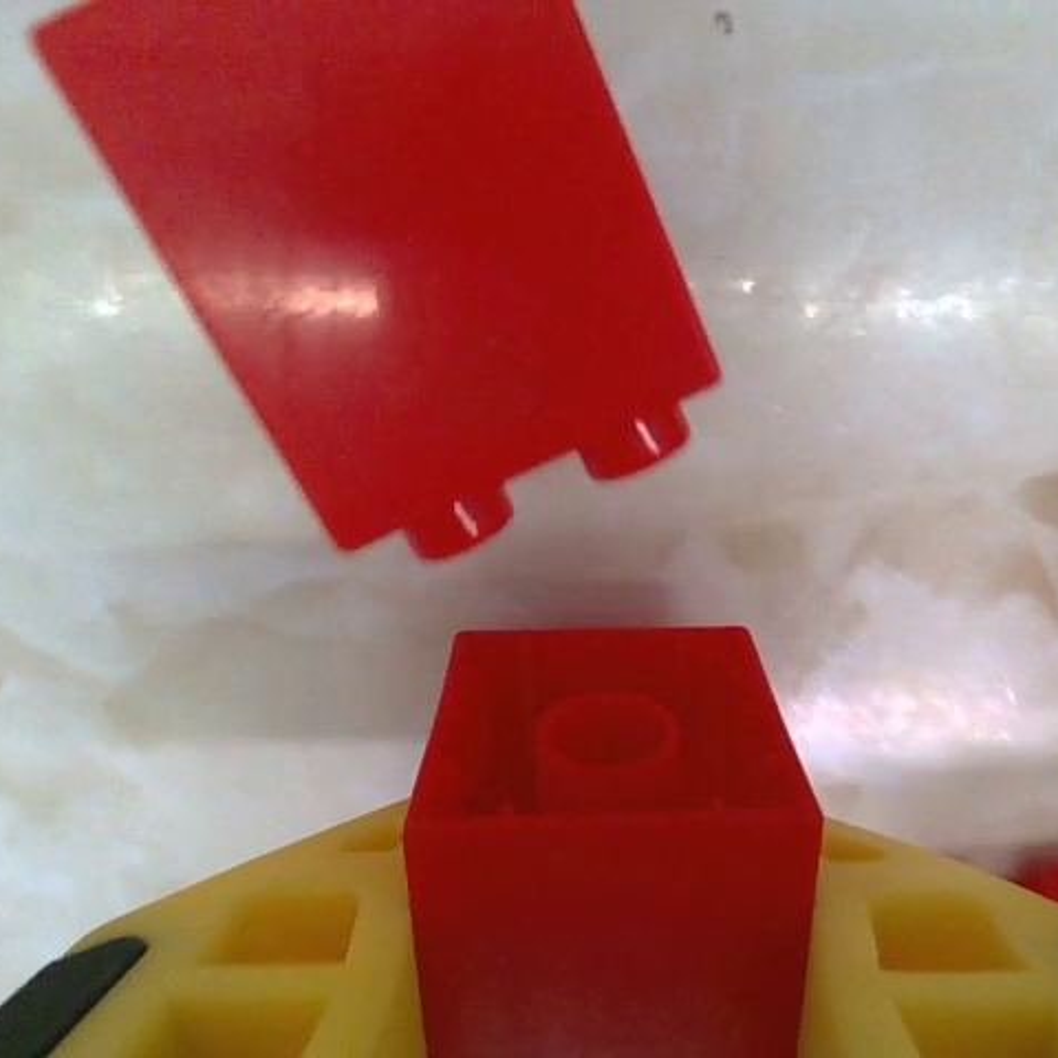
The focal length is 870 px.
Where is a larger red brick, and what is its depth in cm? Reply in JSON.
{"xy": [380, 265], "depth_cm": 5.8}
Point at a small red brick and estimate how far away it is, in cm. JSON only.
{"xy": [613, 847], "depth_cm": 6.1}
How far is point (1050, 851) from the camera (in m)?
0.12
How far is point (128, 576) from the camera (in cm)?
9.6
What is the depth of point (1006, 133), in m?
0.09
